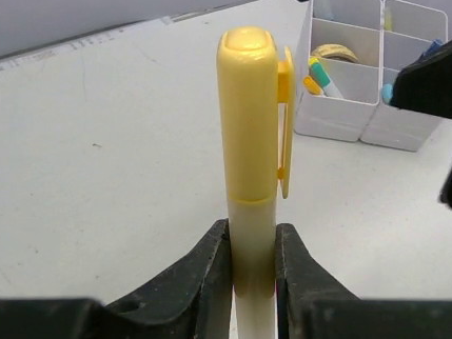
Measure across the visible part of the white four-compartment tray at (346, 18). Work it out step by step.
Actual span ≈ 18.7 cm
Edge pixels: (359, 139), (381, 1)
Span in pixels = sqrt((381 - 359)^2 + (139 - 1)^2) = 140 px
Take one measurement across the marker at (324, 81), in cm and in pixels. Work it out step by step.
Actual span ≈ 5.8 cm
Edge pixels: (309, 59), (335, 97)
Span in pixels = sqrt((335 - 309)^2 + (97 - 59)^2) = 46 px
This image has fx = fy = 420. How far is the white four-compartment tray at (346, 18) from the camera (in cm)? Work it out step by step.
Depth = focal length * actual span / span in pixels = 420 * 18.7 / 140 = 56.1 cm
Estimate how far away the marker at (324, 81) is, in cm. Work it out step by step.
Depth = focal length * actual span / span in pixels = 420 * 5.8 / 46 = 53.0 cm
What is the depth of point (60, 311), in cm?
3.4
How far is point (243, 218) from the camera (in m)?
0.115
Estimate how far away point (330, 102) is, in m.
0.509
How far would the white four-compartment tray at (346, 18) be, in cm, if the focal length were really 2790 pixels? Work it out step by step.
Depth = focal length * actual span / span in pixels = 2790 * 18.7 / 140 = 372.7 cm
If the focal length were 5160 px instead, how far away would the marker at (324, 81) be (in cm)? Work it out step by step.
Depth = focal length * actual span / span in pixels = 5160 * 5.8 / 46 = 650.6 cm
